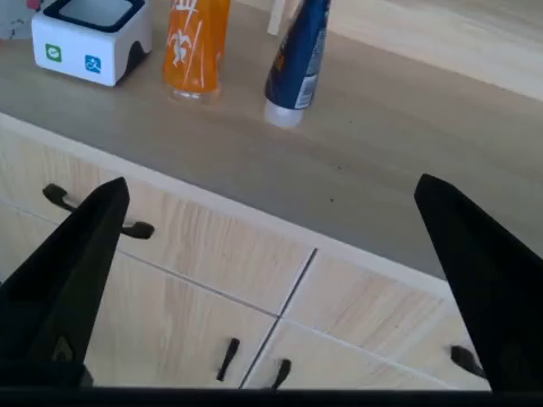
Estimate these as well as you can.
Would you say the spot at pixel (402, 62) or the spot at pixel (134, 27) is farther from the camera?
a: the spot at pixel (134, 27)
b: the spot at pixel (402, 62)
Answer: b
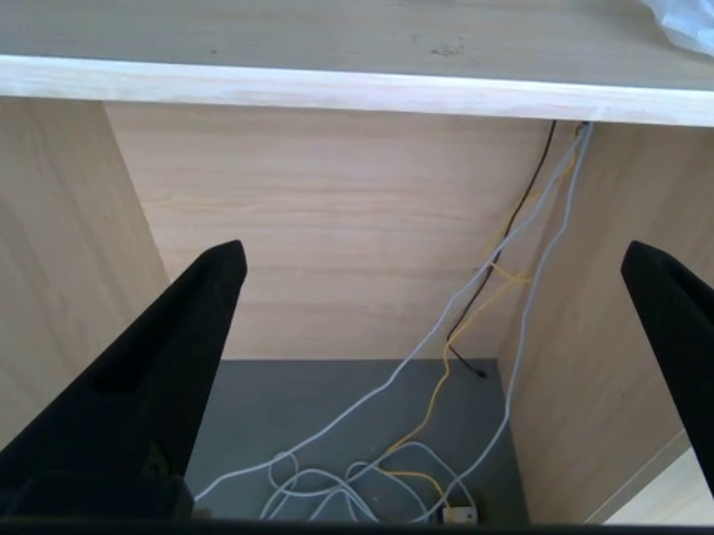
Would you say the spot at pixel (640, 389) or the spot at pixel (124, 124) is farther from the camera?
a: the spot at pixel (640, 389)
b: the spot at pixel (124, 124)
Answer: b
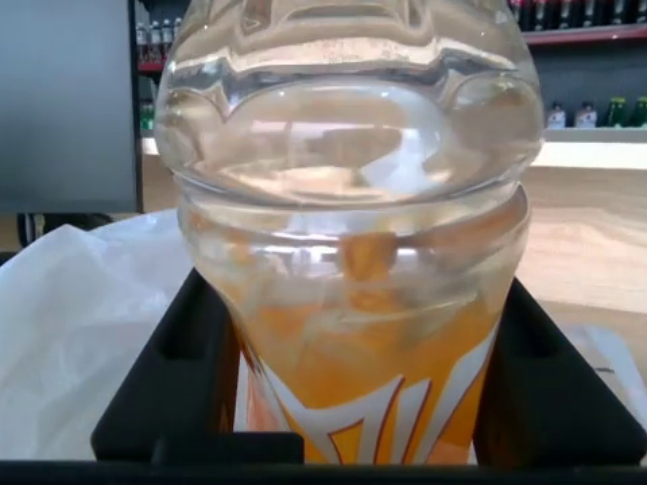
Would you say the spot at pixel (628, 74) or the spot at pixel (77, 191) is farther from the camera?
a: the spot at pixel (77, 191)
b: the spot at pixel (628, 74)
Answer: b
